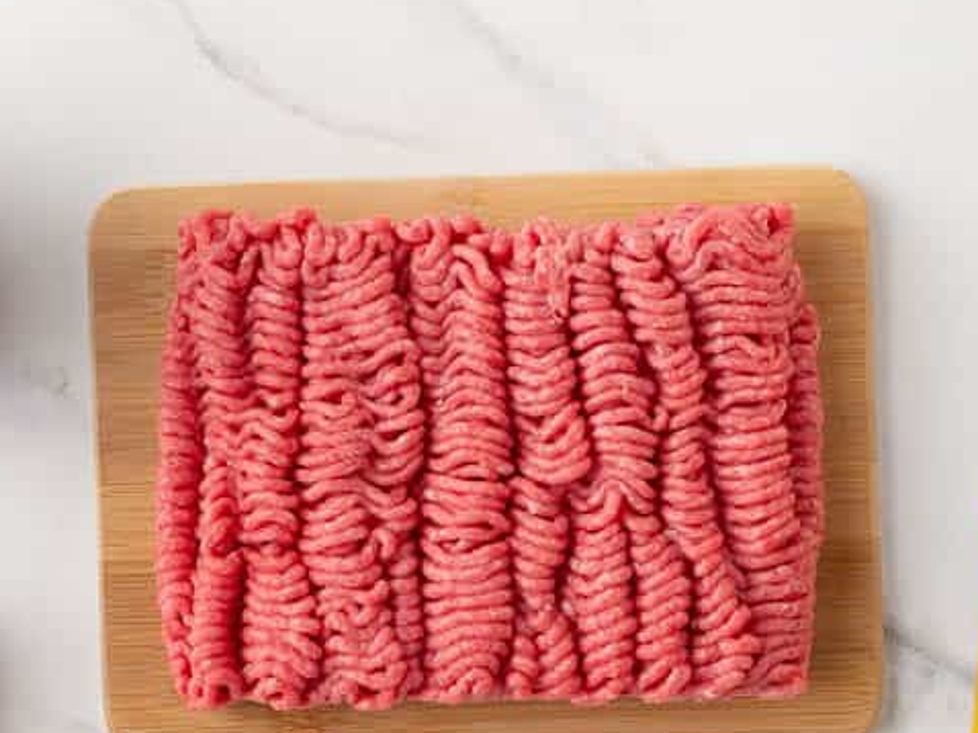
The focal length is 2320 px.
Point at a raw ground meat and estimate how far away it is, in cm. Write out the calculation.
Position in the image: (487, 461)
Edge pixels: (158, 471), (821, 451)
Span in pixels = √((821 − 158)² + (471 − 451)²) = 663 px
Physical span ≈ 15.5 cm
Distance from the camera = focal length × physical span / span in pixels = 2320 × 15.5 / 663 = 54.2 cm
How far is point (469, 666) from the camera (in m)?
0.543
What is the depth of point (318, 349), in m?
0.540
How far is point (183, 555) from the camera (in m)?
0.549
